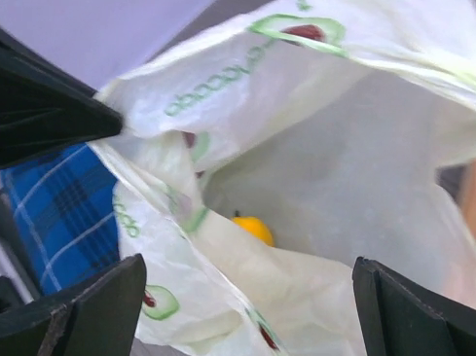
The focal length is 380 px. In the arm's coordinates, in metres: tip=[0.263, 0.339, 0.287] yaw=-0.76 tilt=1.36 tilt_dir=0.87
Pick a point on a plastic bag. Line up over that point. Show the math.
Plastic bag: at (289, 292)
Going straight down, the gripper lands at: (317, 354)
Error right in the picture ≈ -0.008 m
Error up in the picture ≈ 0.031 m
Picture right, in the arm's axes = (cos(yaw), sin(yaw)) = (cos(-0.76), sin(-0.76)) = (0.725, -0.689)
Picture up, in the arm's axes = (-sin(yaw), cos(yaw)) = (0.689, 0.725)
Move = error right × picture right + error up × picture up = -0.008 × (0.725, -0.689) + 0.031 × (0.689, 0.725) = (0.016, 0.028) m
Target = tip + move = (0.263, 0.339) + (0.016, 0.028) = (0.279, 0.367) m
Distance to move = √(0.016² + 0.028²) = 0.032 m
Lined up already (within 0.02 m)? 0.032 ≥ 0.02, so no
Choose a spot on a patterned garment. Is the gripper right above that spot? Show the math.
Patterned garment: at (59, 192)
Going straight down, the gripper lands at: (317, 354)
Error right in the picture ≈ -0.289 m
Error up in the picture ≈ 0.188 m
Picture right, in the arm's axes = (cos(yaw), sin(yaw)) = (cos(-0.76), sin(-0.76)) = (0.725, -0.689)
Picture up, in the arm's axes = (-sin(yaw), cos(yaw)) = (0.689, 0.725)
Move = error right × picture right + error up × picture up = -0.289 × (0.725, -0.689) + 0.188 × (0.689, 0.725) = (-0.080, 0.335) m
Target = tip + move = (0.263, 0.339) + (-0.080, 0.335) = (0.183, 0.674) m
Distance to move = √((-0.080)² + 0.335²) = 0.344 m
Lined up (within 0.02 m)? 0.344 ≥ 0.02, so no
